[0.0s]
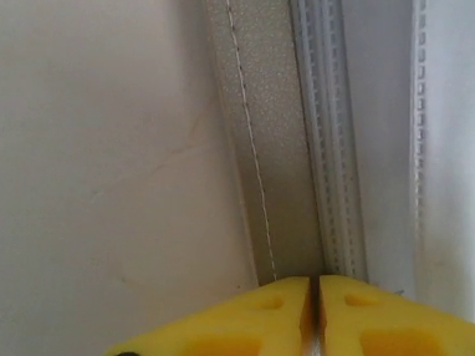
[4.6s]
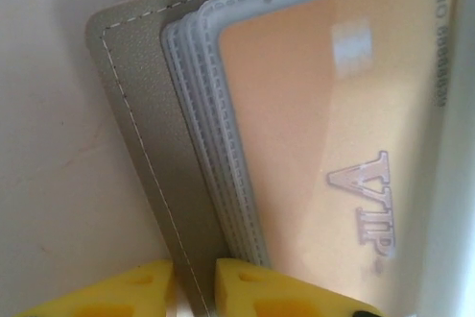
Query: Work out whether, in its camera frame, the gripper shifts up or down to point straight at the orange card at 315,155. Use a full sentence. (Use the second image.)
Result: In the camera picture, the vertical way to aim at the orange card at 315,155 is up.
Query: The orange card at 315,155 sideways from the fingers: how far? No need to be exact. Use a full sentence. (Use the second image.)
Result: Relative to the jaws, the side-to-side position of the orange card at 315,155 is 1in to the right.
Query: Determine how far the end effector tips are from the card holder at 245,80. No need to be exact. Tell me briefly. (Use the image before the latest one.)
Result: Distance from the fingertips to the card holder at 245,80: 2in.
